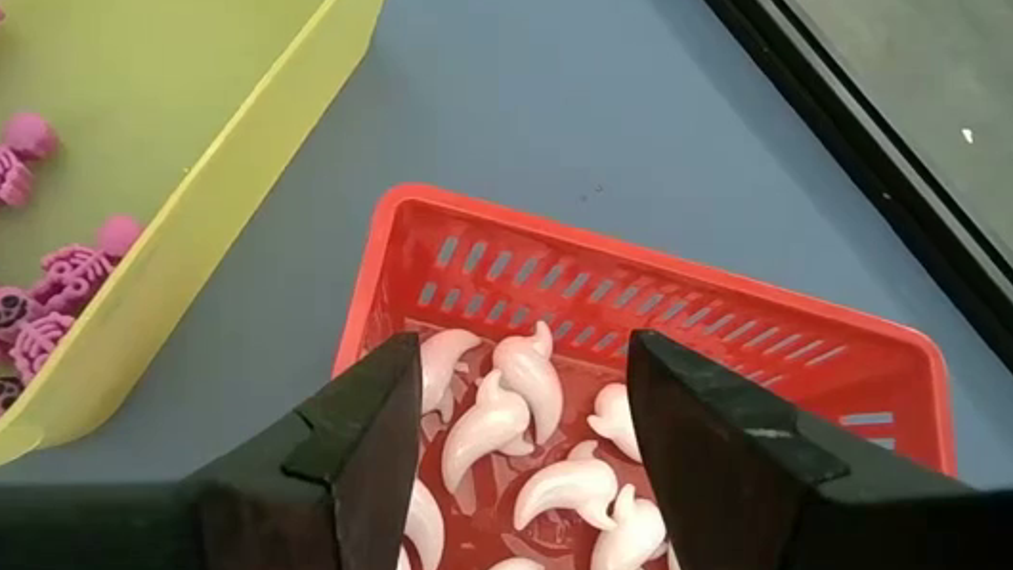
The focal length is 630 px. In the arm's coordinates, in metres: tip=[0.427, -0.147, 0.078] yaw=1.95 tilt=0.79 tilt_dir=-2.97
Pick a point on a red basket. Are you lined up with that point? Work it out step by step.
Red basket: pixel (474, 266)
Going straight down, the gripper lands at: (454, 433)
Gap right in the picture ≈ 0.000 m
Gap up in the picture ≈ 0.039 m
Picture right, in the arm's axes = (cos(yaw), sin(yaw)) = (cos(1.95), sin(1.95)) = (-0.370, 0.929)
Picture up, in the arm's axes = (-sin(yaw), cos(yaw)) = (-0.929, -0.370)
Move = gap right * picture right + gap up * picture up = 0.000 * (-0.370, 0.929) + 0.039 * (-0.929, -0.370) = (-0.036, -0.014) m
New position = tip + move = (0.427, -0.147) + (-0.036, -0.014) = (0.391, -0.161) m
Length of the move = sqrt((-0.036)^2 + (-0.014)^2) = 0.039 m
Lined up (within 0.02 m)? 0.039 >= 0.02, so no
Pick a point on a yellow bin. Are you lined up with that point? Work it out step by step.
Yellow bin: pixel (182, 37)
Going straight down, the gripper lands at: (454, 433)
Gap right in the picture ≈ -0.092 m
Gap up in the picture ≈ 0.125 m
Picture right, in the arm's axes = (cos(yaw), sin(yaw)) = (cos(1.95), sin(1.95)) = (-0.370, 0.929)
Picture up, in the arm's axes = (-sin(yaw), cos(yaw)) = (-0.929, -0.370)
Move = gap right * picture right + gap up * picture up = -0.092 * (-0.370, 0.929) + 0.125 * (-0.929, -0.370) = (-0.082, -0.132) m
New position = tip + move = (0.427, -0.147) + (-0.082, -0.132) = (0.345, -0.279) m
Length of the move = sqrt((-0.082)^2 + (-0.132)^2) = 0.155 m
Lined up (within 0.02 m)? 0.155 >= 0.02, so no
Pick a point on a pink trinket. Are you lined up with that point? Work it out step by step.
Pink trinket: pixel (79, 266)
Going straight down, the gripper lands at: (454, 433)
Gap right in the picture ≈ -0.101 m
Gap up in the picture ≈ 0.038 m
Picture right, in the arm's axes = (cos(yaw), sin(yaw)) = (cos(1.95), sin(1.95)) = (-0.370, 0.929)
Picture up, in the arm's axes = (-sin(yaw), cos(yaw)) = (-0.929, -0.370)
Move = gap right * picture right + gap up * picture up = -0.101 * (-0.370, 0.929) + 0.038 * (-0.929, -0.370) = (0.002, -0.108) m
New position = tip + move = (0.427, -0.147) + (0.002, -0.108) = (0.429, -0.255) m
Length of the move = sqrt(0.002^2 + (-0.108)^2) = 0.108 m
Lined up (within 0.02 m)? 0.108 >= 0.02, so no
